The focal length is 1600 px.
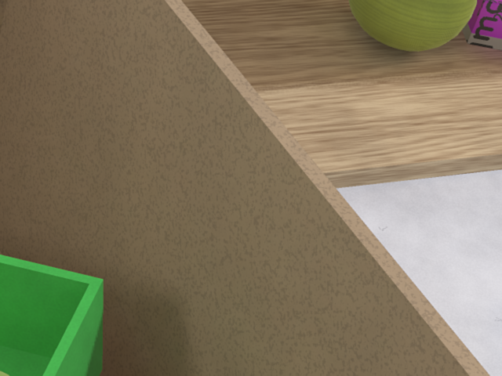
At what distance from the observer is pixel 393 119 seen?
0.827 m

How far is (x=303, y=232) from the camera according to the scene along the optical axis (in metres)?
0.482

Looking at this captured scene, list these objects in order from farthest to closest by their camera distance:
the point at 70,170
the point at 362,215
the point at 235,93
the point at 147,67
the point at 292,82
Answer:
the point at 292,82, the point at 362,215, the point at 70,170, the point at 147,67, the point at 235,93

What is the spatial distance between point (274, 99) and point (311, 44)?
0.067 m

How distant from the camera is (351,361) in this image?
1.537 feet

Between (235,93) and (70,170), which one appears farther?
(70,170)

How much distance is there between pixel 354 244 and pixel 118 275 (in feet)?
0.483

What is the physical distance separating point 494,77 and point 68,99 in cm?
35.6

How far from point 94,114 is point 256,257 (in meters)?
0.112

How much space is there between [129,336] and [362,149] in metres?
0.248

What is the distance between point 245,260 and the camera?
510mm

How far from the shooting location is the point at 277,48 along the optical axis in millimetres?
850

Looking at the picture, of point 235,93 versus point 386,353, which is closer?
point 386,353

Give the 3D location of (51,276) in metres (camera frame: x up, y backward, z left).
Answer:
(-0.028, -0.501, 0.062)

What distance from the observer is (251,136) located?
1.640ft

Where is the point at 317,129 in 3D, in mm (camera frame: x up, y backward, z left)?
(29, -799, -33)

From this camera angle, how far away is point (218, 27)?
2.791 feet

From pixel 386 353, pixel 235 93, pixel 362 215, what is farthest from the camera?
pixel 362 215

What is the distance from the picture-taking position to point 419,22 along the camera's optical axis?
849 mm

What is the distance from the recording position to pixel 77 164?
602 mm

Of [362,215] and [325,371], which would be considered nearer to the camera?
[325,371]

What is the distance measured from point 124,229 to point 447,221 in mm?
254

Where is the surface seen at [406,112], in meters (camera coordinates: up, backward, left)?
(0.040, -0.836, -0.081)
